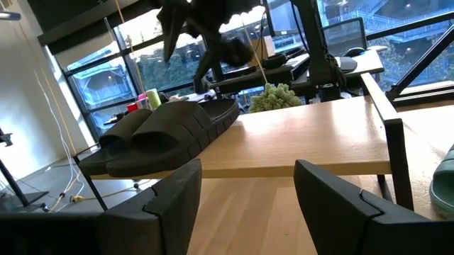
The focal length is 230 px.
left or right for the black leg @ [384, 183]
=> Pretty sure it's right.
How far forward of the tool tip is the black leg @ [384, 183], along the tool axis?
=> The black leg @ [384, 183]: 22.0 centimetres.
